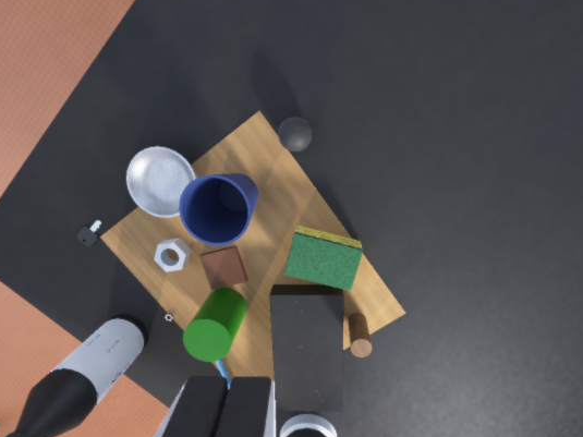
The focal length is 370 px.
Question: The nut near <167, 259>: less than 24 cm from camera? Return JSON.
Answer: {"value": false}

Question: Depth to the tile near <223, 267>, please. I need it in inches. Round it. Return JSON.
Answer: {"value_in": 20}

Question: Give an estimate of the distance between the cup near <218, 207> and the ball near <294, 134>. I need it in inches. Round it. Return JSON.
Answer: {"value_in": 5}

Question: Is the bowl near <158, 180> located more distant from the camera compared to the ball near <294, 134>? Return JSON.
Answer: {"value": true}

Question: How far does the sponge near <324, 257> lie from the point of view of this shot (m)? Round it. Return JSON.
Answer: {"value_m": 0.45}

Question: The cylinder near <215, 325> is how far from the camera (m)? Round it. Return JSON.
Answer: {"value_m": 0.44}

